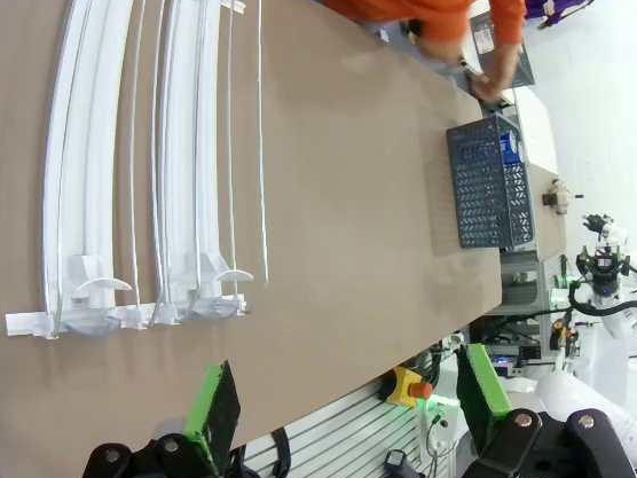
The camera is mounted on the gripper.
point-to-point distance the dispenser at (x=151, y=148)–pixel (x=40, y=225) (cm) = 13.2
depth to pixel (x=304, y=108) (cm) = 54.9
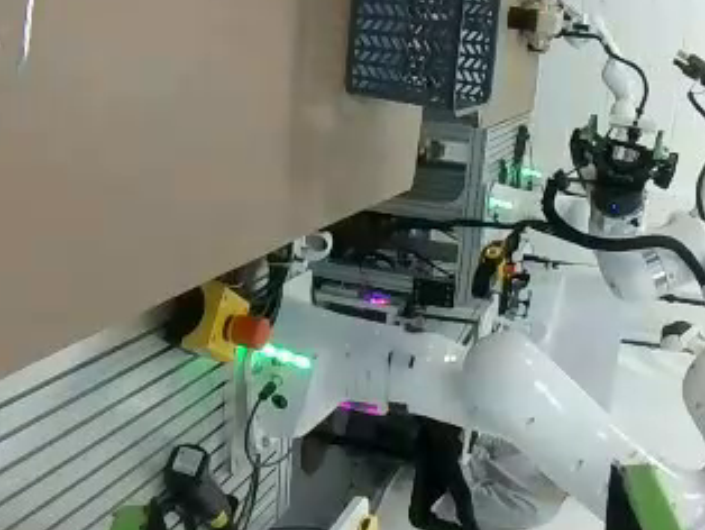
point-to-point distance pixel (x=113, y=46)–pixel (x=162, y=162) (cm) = 10.6
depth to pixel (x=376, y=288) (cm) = 317.2
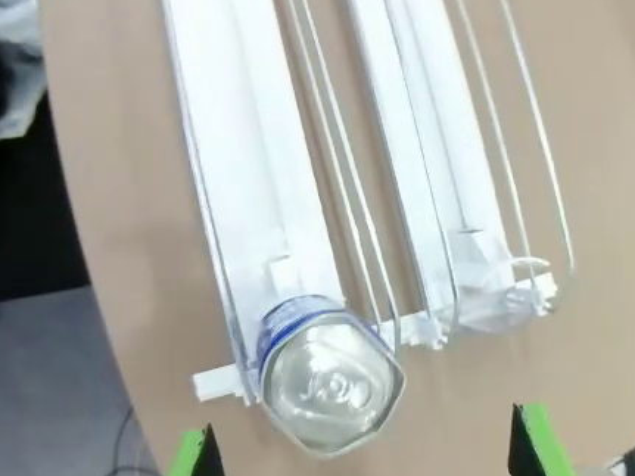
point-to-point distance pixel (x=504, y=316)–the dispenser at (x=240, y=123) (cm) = 20.8
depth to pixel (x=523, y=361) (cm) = 34.6
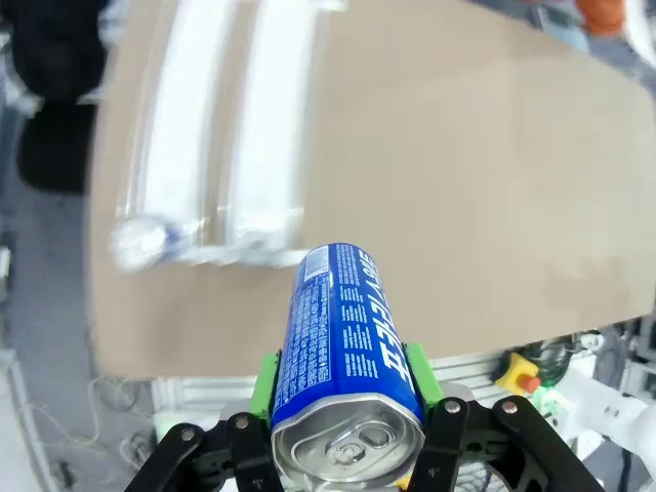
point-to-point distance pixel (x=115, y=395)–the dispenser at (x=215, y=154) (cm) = 129.6
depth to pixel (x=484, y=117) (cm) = 52.3
